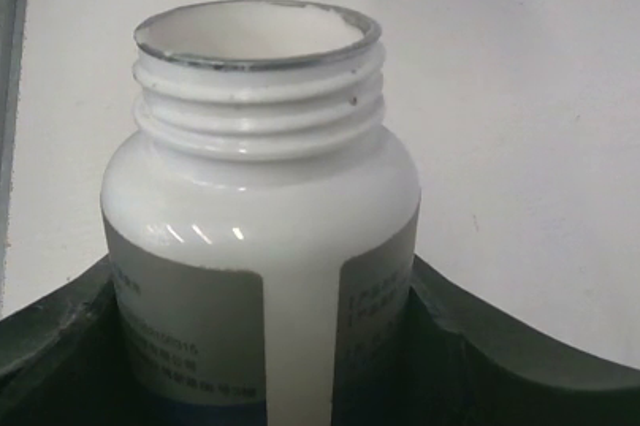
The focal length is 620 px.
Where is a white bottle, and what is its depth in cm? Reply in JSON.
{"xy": [260, 197], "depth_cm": 8.2}
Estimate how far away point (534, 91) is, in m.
0.35
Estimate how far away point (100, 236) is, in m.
0.36
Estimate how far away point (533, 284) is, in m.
0.30
